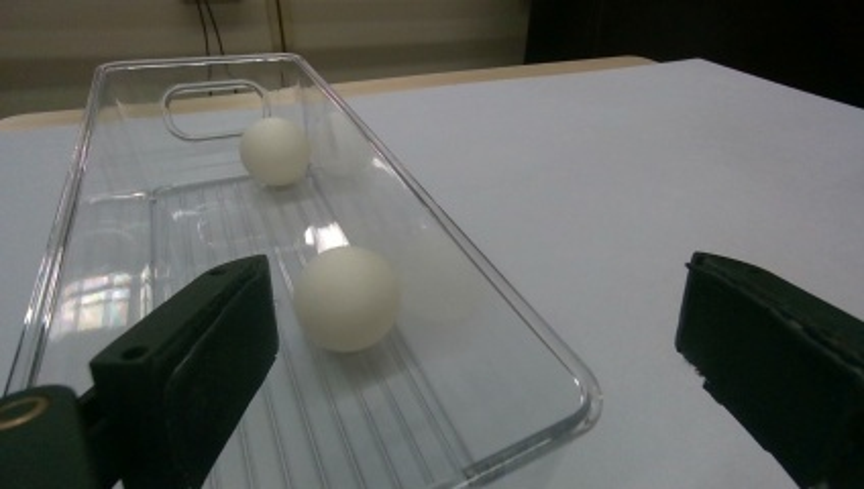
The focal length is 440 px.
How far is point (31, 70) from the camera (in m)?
1.128
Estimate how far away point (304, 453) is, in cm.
15.0
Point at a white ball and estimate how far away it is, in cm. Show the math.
Pixel: (347, 290)
Endpoints: (294, 299), (398, 299)
Span in pixels = 398 − 294 = 104 px
Physical span ≈ 3.8 cm
Depth = focal length × physical span ÷ span in pixels = 440 × 3.8 ÷ 104 = 16.1 cm
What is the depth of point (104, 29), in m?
1.149
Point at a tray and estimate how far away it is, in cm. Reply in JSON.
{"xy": [426, 412], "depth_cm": 16.4}
